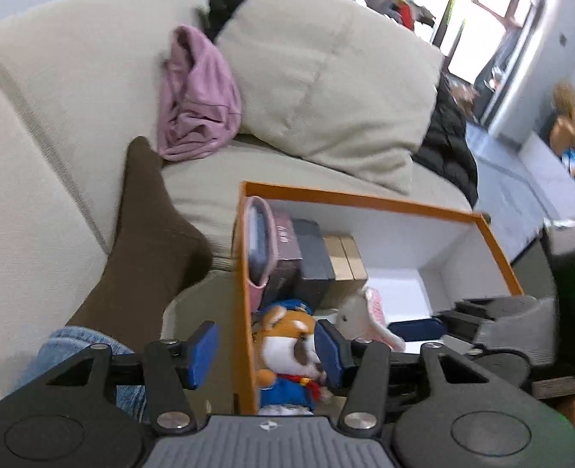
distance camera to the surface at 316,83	0.46 metres
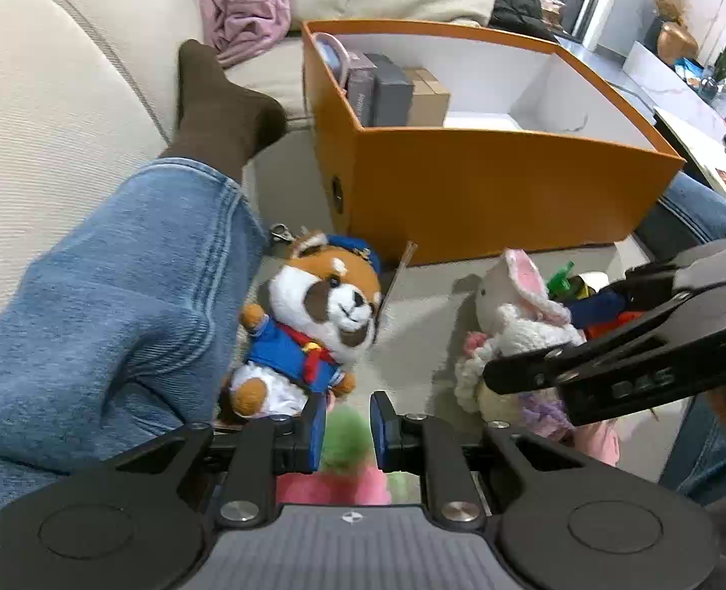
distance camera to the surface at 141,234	0.16 metres
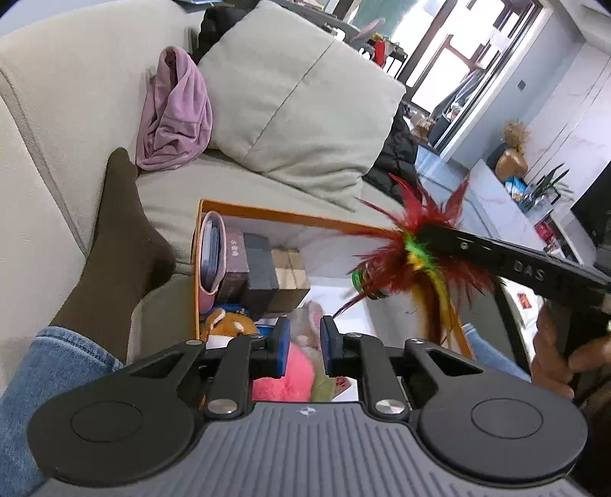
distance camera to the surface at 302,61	0.46 metres
